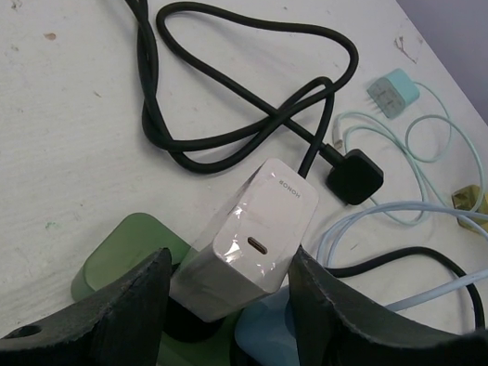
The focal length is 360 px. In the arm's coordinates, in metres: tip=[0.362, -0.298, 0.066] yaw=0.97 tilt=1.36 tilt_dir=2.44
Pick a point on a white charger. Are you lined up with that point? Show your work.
White charger: at (258, 239)
Where the gripper would land if lowered vertically: (230, 255)
Gap right in the image: about -0.001 m
Gap up in the image: about -0.003 m
Image right, in the arm's axes = (cos(yaw), sin(yaw)) = (cos(0.97), sin(0.97)) = (0.565, 0.825)
Image up, in the arm's axes = (-sin(yaw), cos(yaw)) = (-0.825, 0.565)
Move = gap right * image right + gap up * image up = -0.001 * (0.565, 0.825) + (-0.003) * (-0.825, 0.565) = (0.002, -0.003) m
Target = tip + move = (0.362, -0.298) + (0.002, -0.003) = (0.364, -0.301) m
Distance to move = sqrt(0.002^2 + (-0.003)^2) = 0.004 m
Lined up (within 0.02 m)? 0.004 < 0.02, so yes
